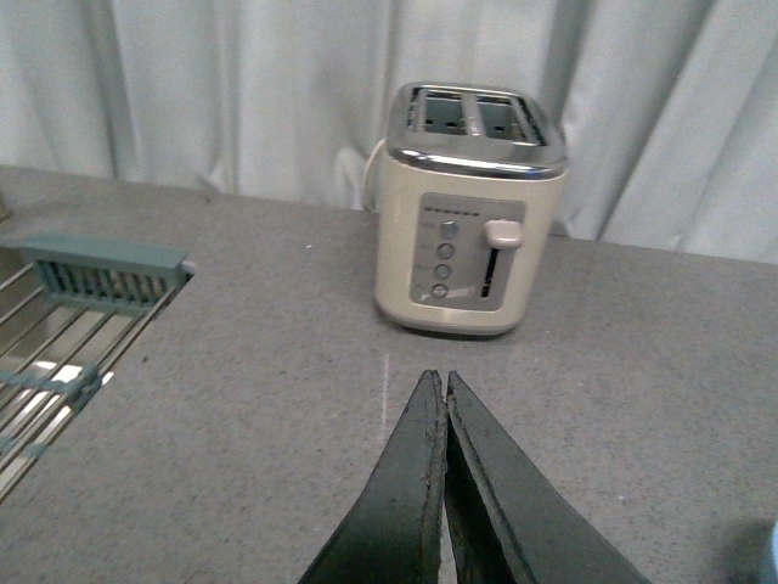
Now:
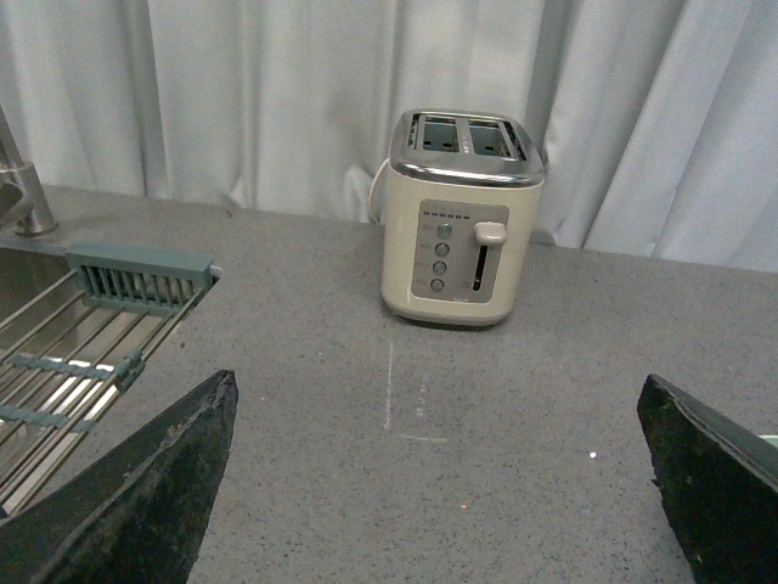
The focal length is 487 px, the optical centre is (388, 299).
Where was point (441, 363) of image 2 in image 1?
[444, 380]
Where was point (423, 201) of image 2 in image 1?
[424, 195]
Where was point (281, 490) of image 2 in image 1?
[252, 550]
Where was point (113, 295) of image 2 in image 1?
[76, 292]
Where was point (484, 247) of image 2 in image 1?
[495, 250]
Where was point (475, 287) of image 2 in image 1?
[484, 294]
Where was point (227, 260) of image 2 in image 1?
[203, 255]
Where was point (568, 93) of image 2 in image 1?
[591, 64]
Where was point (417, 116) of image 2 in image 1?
[417, 90]
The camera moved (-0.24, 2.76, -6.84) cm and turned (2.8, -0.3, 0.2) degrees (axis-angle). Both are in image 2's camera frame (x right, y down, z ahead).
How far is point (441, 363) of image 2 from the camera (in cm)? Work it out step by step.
Match in image 1: (444, 380)
Lens distortion: small
With the camera's turn undone = (444, 380) rotated by (-2.8, 0.3, -0.2) degrees = (447, 405)
Parallax in y = 405 - 363 = 42 px
Pixels from centre = 405 - 299 = 106 px
Depth = (focal length * move down - pixels from centre * move ahead) / parallax = (487 * 2.76 - 106 * (-6.84)) / 42 = (1344.12 - (-725.04)) / 42 = 2069.16 / 42 = 49.3 cm
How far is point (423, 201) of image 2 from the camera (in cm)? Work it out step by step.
Match in image 1: (424, 195)
Lens distortion: small
With the camera's turn undone = (424, 195) rotated by (-2.8, 0.3, -0.2) degrees = (426, 219)
Parallax in y = 219 - 201 = 18 px
Pixels from centre = 219 - 299 = -80 px
Depth = (focal length * move down - pixels from centre * move ahead) / parallax = (487 * 2.76 - (-80) * (-6.84)) / 18 = (1344.12 - 547.2) / 18 = 796.92 / 18 = 44.3 cm
